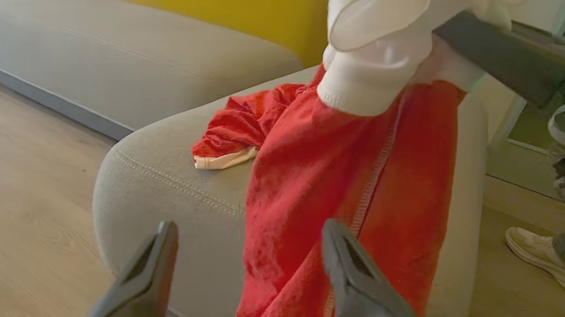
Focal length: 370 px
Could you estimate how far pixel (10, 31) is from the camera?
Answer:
121.3 cm
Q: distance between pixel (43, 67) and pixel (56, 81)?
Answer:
7.8 cm
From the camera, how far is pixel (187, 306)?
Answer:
54.1 cm
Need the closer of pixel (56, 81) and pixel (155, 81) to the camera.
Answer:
Pixel (155, 81)
